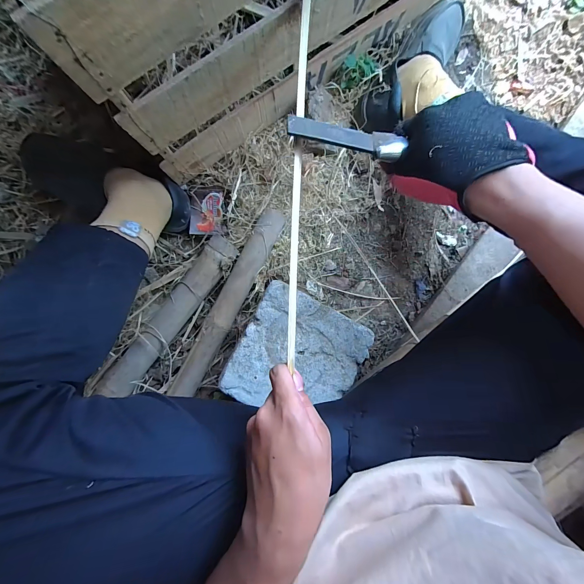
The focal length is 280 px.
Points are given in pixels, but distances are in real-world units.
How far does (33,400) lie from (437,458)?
37.0 cm

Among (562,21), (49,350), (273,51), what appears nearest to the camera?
(49,350)

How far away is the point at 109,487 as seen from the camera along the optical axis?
0.215 meters

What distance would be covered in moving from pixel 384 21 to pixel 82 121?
55.8 centimetres

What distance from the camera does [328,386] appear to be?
44.4 cm

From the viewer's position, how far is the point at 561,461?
44.2 cm

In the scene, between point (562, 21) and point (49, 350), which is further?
point (562, 21)

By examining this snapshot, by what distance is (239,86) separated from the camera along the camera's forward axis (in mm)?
382

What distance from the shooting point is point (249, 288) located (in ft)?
1.690

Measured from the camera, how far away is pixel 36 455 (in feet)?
0.658

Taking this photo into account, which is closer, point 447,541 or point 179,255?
point 447,541

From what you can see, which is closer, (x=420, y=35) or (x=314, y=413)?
(x=314, y=413)

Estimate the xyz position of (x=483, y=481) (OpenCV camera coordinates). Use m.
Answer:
(0.186, 0.184, 0.270)

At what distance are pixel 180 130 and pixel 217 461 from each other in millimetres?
416

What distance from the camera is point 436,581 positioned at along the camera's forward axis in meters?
0.189

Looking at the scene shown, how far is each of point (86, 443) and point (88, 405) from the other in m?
0.040

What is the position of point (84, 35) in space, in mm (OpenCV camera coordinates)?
(-166, -206, 223)

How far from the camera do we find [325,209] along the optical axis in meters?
0.523

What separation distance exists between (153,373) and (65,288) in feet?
0.948

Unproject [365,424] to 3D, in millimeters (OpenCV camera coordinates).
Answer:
(85, 153, 320)

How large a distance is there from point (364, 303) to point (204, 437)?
37.8 centimetres

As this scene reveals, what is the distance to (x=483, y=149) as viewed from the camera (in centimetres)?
24.7

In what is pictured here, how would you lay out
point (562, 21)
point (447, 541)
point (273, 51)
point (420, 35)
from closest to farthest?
point (447, 541)
point (273, 51)
point (420, 35)
point (562, 21)
